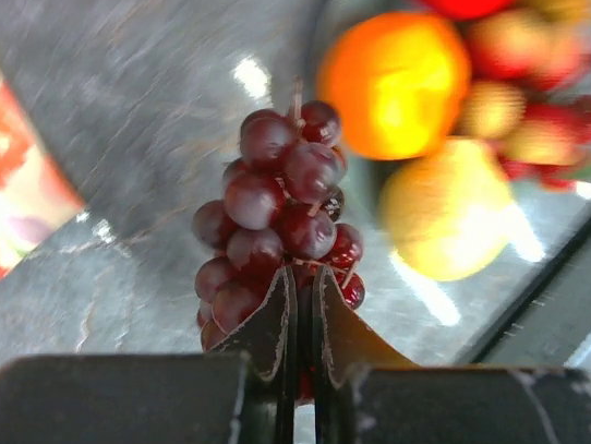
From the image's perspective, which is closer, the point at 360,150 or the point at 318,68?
the point at 360,150

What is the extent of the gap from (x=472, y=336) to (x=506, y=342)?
0.051 metres

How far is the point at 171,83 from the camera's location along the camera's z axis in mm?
246

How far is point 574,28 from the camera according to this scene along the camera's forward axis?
0.255m

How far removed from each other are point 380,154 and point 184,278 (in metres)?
0.148

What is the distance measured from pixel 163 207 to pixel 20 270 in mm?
84

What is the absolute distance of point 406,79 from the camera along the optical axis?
21.0 centimetres

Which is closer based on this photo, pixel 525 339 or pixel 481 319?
pixel 481 319

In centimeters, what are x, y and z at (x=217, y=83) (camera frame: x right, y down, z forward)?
(-4.6, -8.2, 25.5)

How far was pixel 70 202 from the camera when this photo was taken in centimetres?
23.1

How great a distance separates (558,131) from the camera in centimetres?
24.7

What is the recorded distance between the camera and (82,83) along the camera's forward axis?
9.03 inches

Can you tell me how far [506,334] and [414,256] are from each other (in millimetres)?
251

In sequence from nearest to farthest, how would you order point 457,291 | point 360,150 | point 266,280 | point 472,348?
1. point 266,280
2. point 360,150
3. point 457,291
4. point 472,348

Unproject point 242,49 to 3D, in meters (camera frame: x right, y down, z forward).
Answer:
(-0.031, -0.102, 0.255)

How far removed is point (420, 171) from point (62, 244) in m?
0.210

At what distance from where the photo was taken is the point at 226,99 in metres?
0.260

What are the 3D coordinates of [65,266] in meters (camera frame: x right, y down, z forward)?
(-0.133, 0.026, 0.251)

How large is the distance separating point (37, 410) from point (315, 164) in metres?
0.122

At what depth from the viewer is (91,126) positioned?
0.775 ft

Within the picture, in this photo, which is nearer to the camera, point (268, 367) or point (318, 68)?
point (268, 367)

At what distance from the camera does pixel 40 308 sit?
0.252 metres

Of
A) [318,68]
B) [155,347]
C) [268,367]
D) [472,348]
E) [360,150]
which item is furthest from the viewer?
[472,348]
